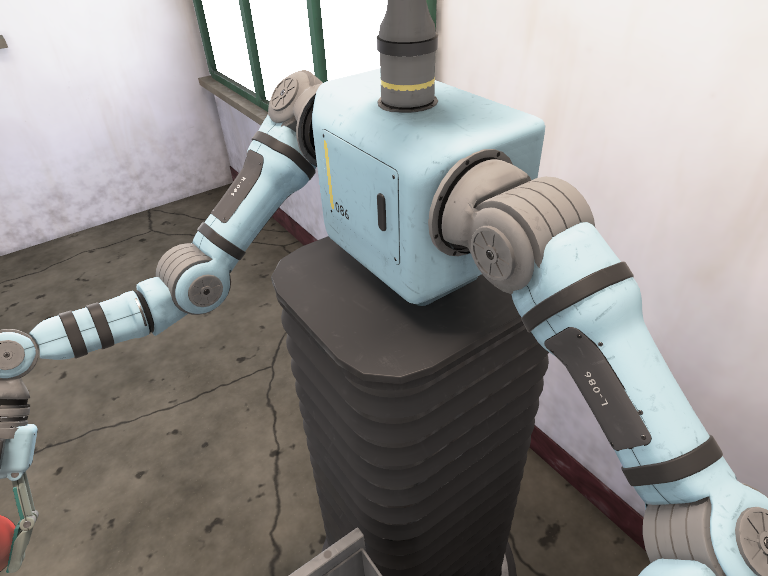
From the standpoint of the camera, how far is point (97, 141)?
9.770 feet

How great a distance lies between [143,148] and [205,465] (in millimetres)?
2096

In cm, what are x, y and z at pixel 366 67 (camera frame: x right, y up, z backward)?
(-6.0, 75.3, -180.1)

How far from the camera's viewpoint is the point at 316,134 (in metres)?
0.66

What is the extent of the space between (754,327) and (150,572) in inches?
67.88

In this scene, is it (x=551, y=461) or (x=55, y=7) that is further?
(x=55, y=7)

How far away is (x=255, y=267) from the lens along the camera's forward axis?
2805 millimetres

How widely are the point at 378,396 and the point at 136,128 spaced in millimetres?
3003

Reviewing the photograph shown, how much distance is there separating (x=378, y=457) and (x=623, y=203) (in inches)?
33.14

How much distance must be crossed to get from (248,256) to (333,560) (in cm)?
229.8

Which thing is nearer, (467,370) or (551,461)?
(467,370)

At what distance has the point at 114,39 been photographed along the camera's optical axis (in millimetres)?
2787

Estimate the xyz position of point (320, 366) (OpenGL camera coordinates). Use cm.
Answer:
(-8.6, -10.7, -71.6)

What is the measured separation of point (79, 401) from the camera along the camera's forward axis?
2.12 metres

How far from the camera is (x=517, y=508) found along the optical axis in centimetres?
170.5

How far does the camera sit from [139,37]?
2.85 metres

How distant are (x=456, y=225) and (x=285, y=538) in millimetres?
1478

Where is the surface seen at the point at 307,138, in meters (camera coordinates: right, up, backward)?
(-0.102, 0.199, -0.703)

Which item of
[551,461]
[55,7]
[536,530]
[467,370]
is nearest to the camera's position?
[467,370]

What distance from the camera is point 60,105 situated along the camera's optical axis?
9.153 ft

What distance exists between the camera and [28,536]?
621 mm

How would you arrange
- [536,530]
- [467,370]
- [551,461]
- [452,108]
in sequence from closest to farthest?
[452,108], [467,370], [536,530], [551,461]

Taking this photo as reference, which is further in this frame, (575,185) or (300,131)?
(575,185)
